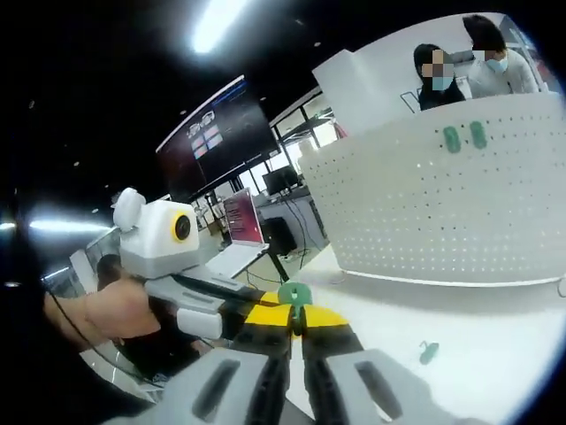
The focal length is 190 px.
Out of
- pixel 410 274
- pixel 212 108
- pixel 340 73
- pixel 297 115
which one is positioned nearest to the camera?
pixel 410 274

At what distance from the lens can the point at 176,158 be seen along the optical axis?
70.8 cm

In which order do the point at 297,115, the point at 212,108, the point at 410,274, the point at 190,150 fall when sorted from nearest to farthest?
the point at 410,274, the point at 212,108, the point at 190,150, the point at 297,115

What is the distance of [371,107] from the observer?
7.169ft

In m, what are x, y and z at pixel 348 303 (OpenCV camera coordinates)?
(0.139, 0.219, 0.427)

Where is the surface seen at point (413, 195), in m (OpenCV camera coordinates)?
(0.224, -0.041, 0.300)

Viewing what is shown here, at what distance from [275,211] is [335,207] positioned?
2.467 metres

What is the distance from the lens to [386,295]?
388 millimetres

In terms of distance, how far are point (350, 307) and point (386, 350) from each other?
0.160 metres

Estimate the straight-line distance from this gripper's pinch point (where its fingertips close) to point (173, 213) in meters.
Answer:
0.125

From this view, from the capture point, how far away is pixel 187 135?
65.7 cm

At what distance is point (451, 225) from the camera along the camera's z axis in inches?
10.23

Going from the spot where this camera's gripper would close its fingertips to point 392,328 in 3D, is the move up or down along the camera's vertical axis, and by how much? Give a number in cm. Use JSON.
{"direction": "down", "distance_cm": 17.2}

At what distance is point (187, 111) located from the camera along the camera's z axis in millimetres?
2245

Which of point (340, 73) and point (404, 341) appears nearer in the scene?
point (404, 341)

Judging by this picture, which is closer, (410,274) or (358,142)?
(358,142)

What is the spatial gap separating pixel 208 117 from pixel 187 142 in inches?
6.15

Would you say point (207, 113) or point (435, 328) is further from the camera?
point (207, 113)

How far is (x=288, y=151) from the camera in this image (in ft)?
15.730

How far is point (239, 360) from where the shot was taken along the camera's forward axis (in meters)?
0.048

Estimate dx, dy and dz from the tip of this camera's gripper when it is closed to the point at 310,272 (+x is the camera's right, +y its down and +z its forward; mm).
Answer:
(47, 140, 516)

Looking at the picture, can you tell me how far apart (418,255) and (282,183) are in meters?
2.823

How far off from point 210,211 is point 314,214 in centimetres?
287.1

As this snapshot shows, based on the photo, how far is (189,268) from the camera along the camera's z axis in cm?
15.6

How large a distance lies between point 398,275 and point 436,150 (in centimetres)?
31.4

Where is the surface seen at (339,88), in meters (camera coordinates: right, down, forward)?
(0.682, -1.954, 2.310)

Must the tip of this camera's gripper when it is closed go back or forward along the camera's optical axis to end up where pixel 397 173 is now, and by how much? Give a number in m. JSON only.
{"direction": "forward", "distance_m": 0.178}
